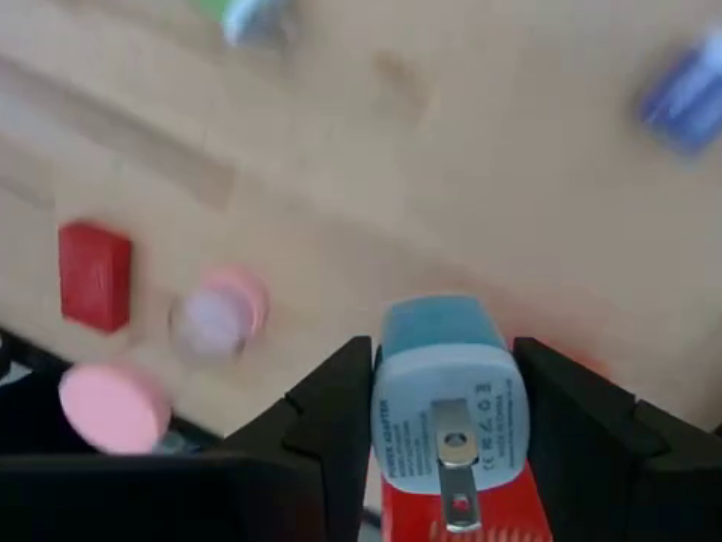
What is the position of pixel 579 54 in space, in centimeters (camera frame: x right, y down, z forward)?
(8.9, -8.8, 19.2)

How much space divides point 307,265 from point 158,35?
0.429 feet

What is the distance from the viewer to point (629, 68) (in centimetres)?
18.9

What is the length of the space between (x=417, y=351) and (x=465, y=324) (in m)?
0.013

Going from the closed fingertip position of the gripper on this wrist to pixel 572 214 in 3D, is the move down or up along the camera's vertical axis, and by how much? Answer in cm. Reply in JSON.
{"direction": "up", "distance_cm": 4.5}

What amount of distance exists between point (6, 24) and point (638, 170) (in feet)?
1.015

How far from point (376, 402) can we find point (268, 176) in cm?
18.2

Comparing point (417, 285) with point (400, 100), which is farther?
point (417, 285)

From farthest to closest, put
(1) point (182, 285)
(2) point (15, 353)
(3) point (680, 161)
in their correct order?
(2) point (15, 353) > (1) point (182, 285) > (3) point (680, 161)

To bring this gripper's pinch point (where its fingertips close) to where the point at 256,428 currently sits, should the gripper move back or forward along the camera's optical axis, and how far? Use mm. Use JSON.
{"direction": "back", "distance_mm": 42}

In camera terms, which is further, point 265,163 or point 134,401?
point 265,163

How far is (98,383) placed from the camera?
0.655ft

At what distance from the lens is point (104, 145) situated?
268mm

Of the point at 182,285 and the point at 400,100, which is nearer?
the point at 400,100

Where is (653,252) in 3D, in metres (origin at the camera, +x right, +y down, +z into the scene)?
(0.136, -0.009, 0.217)

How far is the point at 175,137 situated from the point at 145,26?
51mm

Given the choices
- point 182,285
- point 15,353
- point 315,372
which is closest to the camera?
point 315,372

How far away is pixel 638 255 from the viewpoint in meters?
0.219

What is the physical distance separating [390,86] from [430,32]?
1.10 inches

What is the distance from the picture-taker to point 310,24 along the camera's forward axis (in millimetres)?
215

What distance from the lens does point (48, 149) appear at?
279 mm

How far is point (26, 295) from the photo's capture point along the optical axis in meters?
0.334

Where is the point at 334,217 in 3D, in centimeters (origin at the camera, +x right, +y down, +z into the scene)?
(-1.3, -2.7, 25.2)

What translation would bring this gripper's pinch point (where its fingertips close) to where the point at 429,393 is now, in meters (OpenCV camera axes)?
(-0.005, 0.004, -0.017)

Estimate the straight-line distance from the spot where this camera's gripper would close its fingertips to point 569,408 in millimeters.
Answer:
37

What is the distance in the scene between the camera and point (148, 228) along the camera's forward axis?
0.285 m

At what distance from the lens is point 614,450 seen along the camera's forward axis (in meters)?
0.061
